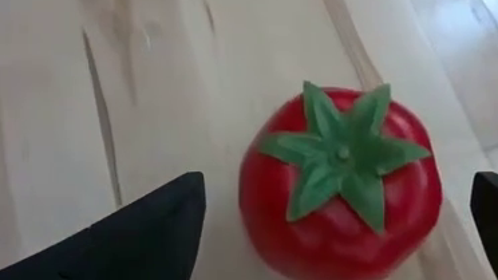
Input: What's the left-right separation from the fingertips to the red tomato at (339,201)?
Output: Left 2 millimetres.
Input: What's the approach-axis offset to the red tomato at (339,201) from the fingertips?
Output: 13 millimetres.
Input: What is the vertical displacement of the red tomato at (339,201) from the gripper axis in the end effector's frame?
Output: Down 9 millimetres.
